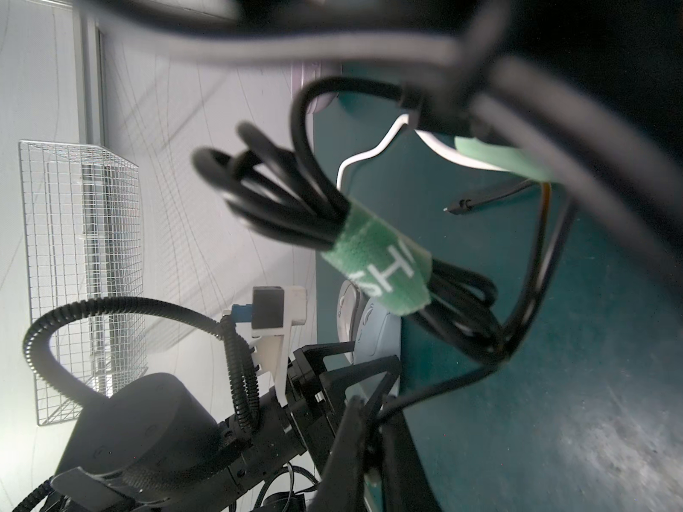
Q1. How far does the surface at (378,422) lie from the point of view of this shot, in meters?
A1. ~0.085 m.

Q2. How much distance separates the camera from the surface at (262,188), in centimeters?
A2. ~6.5 cm.

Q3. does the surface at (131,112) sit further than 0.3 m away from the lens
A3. Yes.

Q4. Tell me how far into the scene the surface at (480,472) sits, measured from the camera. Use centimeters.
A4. ~18.6 cm.

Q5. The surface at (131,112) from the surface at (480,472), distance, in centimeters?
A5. ~74.4 cm.

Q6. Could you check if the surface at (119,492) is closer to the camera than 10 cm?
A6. No.

